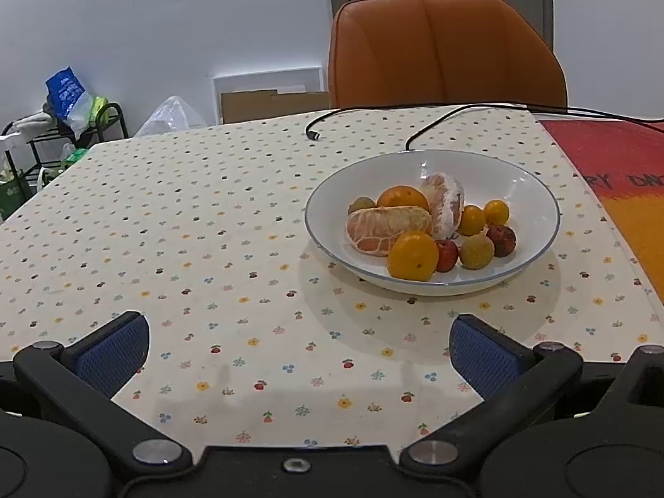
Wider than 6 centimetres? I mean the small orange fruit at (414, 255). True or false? False.
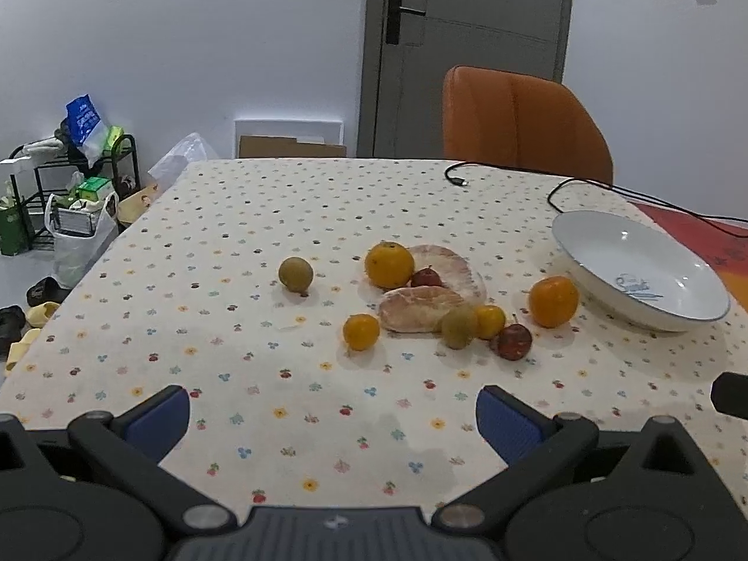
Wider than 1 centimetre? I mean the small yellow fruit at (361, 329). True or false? True.
